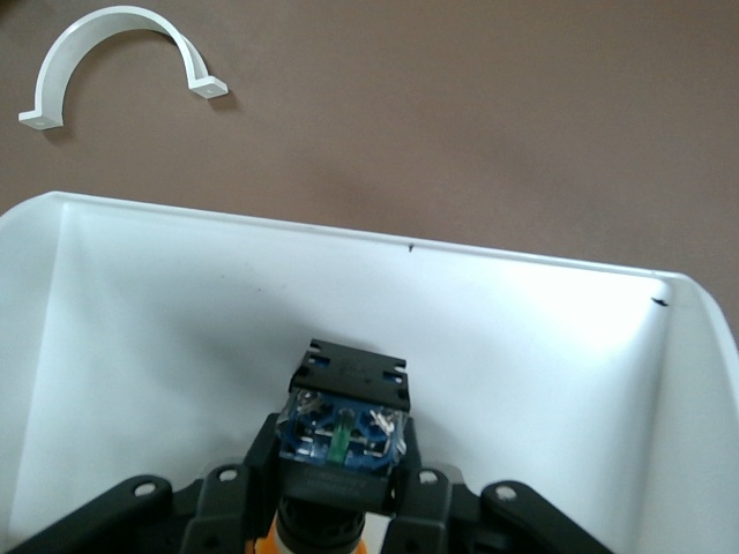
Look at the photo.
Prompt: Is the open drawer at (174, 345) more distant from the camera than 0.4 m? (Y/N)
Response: N

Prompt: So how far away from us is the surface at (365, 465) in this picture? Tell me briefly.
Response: Somewhere near 0.127 m.

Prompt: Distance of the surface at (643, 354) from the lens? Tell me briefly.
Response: Close to 0.154 m.

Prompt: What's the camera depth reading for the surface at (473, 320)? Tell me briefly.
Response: Depth: 0.167 m.

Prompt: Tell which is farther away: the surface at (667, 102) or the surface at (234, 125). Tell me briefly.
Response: The surface at (234, 125), it's more distant.

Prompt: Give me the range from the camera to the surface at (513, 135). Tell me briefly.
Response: I'd say 0.373 m.

